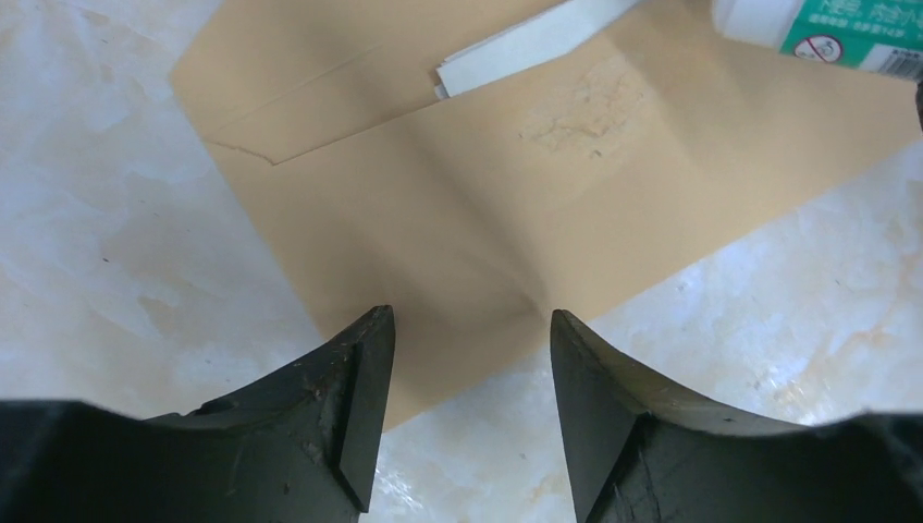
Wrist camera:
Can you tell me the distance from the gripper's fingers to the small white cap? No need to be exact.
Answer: 11 cm.
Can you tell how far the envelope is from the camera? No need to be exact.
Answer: 15 cm.
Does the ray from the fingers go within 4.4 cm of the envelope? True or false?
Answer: True.
